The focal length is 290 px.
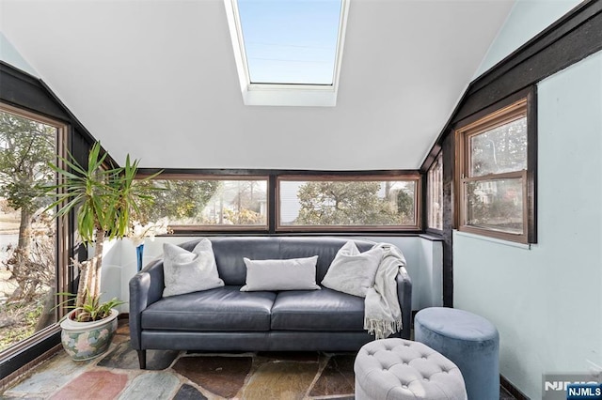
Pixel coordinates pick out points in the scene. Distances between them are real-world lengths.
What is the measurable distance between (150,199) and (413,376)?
247cm

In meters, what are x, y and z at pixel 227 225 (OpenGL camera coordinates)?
(-0.87, -0.31, -3.46)

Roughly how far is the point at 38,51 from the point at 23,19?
237 millimetres

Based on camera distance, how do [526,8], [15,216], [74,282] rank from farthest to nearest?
[74,282] → [15,216] → [526,8]

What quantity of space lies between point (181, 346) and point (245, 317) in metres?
0.55

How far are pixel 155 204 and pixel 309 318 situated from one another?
2.28 meters

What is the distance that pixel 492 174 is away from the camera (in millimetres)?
2281

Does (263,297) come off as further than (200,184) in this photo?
No

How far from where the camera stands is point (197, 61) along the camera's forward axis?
7.49ft

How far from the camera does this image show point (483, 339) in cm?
170

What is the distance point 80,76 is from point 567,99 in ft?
11.0

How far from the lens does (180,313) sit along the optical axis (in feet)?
7.34

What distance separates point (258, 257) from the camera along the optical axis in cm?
299

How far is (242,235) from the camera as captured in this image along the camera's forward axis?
3.42m

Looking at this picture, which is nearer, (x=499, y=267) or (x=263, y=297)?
(x=499, y=267)

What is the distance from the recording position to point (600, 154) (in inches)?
54.8

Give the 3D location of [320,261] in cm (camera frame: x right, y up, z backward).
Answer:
(19, -62, -294)

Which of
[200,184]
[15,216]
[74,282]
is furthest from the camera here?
[200,184]

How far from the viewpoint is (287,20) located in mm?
2373

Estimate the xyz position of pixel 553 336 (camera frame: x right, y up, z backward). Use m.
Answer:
(1.41, -0.77, -1.64)

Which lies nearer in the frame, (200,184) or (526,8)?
(526,8)

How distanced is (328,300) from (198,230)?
1802mm

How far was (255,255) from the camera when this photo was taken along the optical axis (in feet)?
9.80
